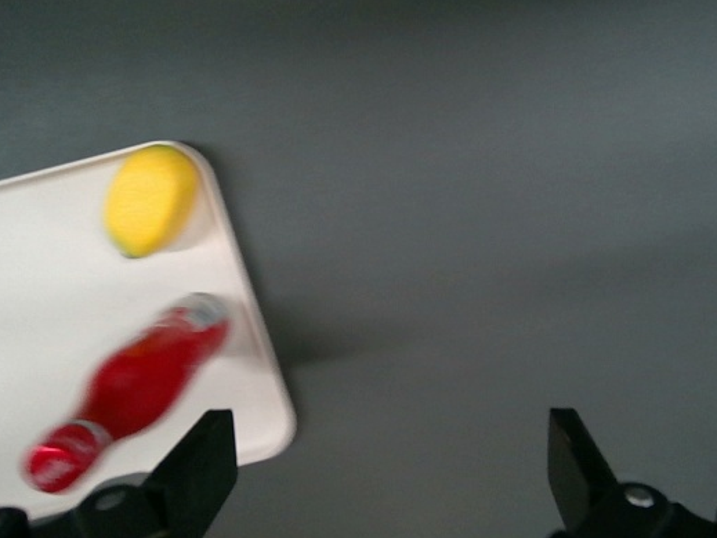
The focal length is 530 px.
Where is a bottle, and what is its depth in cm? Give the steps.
Location: (138, 383)
Edge pixels: (102, 364), (151, 422)
Size in the image = √((151 - 102)² + (422 - 364)²) = 76 px
Actual size ≈ 4.5 cm
Depth = focal length · actual size / size in the image = 530 · 4.5 / 76 = 31.4 cm
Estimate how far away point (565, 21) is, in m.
0.400
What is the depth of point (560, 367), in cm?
44.8
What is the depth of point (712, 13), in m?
0.406
